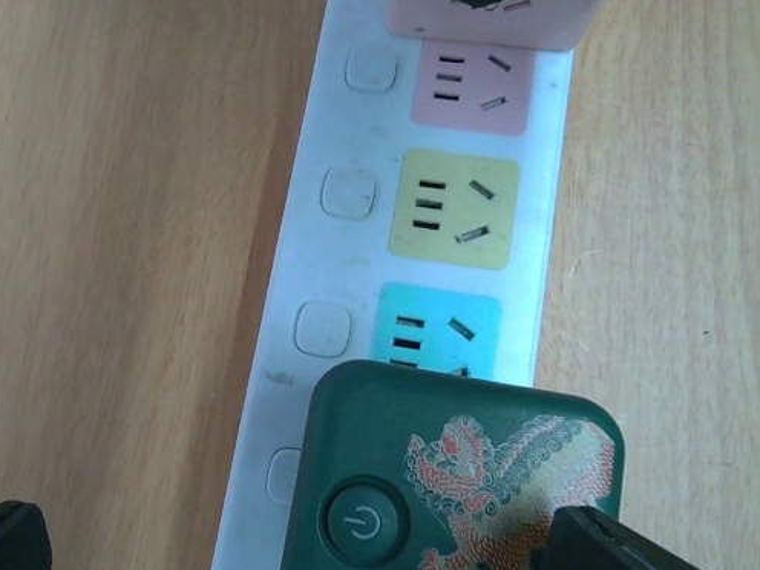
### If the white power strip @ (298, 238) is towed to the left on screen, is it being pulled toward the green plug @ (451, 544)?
no

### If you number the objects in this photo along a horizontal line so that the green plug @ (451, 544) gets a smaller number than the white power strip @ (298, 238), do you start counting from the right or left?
right

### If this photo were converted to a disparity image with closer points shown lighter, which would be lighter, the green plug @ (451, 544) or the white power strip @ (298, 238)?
the green plug

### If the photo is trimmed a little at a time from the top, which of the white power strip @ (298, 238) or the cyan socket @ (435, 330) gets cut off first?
the white power strip

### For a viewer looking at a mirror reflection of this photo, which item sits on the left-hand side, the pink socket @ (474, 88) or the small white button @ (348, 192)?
the pink socket

